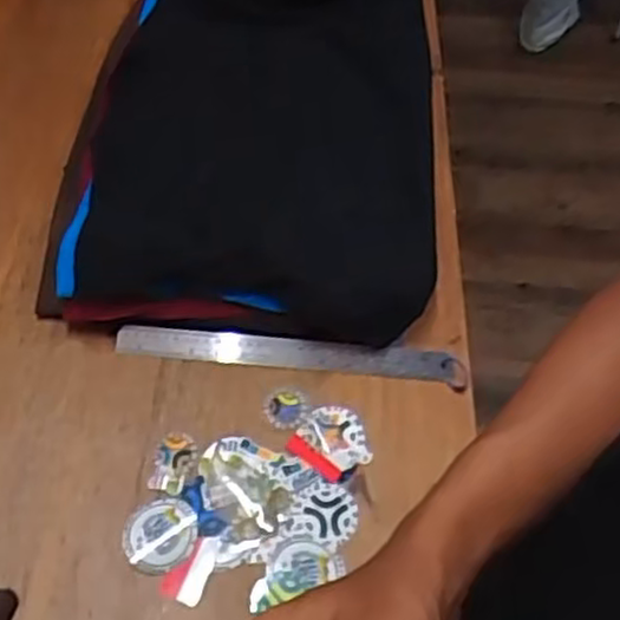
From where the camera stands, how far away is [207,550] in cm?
71.5

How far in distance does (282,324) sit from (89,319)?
18.6 cm

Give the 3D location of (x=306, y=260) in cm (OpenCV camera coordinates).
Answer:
(-0.5, -4.9, 79.3)

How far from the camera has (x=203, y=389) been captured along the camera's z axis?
79.4cm

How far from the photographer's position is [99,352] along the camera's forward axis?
79.9cm

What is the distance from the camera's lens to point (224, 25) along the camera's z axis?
0.984 metres

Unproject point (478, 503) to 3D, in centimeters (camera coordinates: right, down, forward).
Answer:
(8.0, 9.2, 41.3)

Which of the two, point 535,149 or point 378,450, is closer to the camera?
point 378,450

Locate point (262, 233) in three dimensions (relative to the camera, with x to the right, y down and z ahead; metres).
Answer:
(-0.048, -0.077, 0.813)

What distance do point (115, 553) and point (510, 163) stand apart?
1530mm

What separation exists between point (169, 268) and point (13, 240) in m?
0.217

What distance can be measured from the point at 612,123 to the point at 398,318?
5.224 feet

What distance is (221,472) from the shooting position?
2.456 ft

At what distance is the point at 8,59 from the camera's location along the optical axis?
40.38 inches

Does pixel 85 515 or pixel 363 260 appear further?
pixel 363 260

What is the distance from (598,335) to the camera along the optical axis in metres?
0.460

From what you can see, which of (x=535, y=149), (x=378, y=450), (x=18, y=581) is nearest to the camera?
(x=18, y=581)

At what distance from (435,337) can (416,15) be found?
0.434 meters

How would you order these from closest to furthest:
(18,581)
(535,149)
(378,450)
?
(18,581)
(378,450)
(535,149)

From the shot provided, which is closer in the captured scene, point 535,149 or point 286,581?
point 286,581

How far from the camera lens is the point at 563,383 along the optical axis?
0.445 metres

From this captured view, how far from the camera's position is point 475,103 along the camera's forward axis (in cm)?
205.2

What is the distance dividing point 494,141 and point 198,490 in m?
1.483
